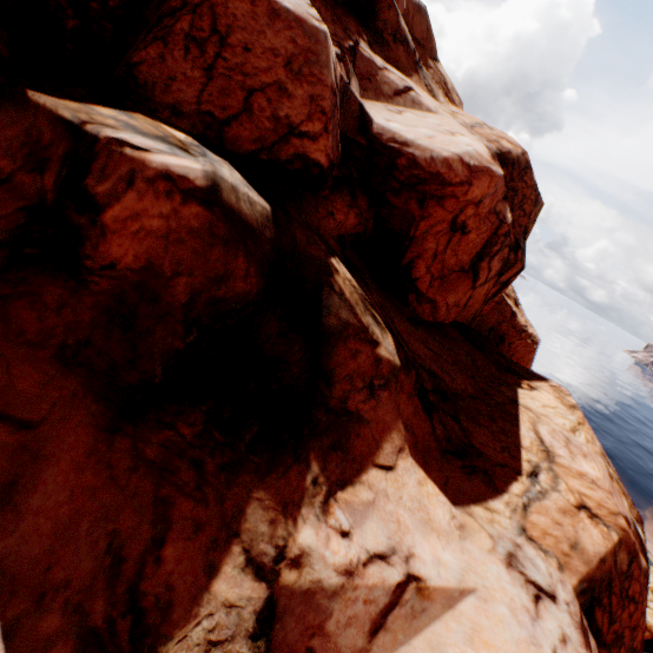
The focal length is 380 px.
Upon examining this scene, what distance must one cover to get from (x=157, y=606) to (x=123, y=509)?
4.40 feet

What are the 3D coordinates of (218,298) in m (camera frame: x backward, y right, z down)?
(-6.91, -1.93, -0.49)

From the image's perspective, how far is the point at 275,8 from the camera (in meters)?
8.81

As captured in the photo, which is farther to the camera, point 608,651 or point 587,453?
point 587,453

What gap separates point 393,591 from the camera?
6.66 meters

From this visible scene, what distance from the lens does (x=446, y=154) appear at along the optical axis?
10.8 m

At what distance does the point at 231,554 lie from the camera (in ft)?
19.1

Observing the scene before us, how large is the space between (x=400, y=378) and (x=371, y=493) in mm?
2968

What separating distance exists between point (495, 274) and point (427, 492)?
443 inches

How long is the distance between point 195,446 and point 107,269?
3.29m

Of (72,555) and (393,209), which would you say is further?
(393,209)

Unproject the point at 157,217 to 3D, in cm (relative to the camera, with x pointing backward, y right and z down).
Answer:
(-602, -262, -169)

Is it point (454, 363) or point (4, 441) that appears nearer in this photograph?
point (4, 441)

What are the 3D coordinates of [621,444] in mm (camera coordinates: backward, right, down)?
(-65121, 53147, 21296)

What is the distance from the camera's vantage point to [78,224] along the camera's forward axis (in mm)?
6131

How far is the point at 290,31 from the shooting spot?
8.98 meters

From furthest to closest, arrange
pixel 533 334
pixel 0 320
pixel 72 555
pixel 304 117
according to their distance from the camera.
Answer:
pixel 533 334 > pixel 304 117 > pixel 0 320 > pixel 72 555

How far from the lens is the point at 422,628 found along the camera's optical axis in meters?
6.69

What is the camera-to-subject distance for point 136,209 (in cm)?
589

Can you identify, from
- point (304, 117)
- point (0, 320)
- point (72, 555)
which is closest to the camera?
point (72, 555)

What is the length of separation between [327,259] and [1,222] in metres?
5.71

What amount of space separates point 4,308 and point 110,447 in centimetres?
248

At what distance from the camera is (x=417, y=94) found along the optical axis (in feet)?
47.5
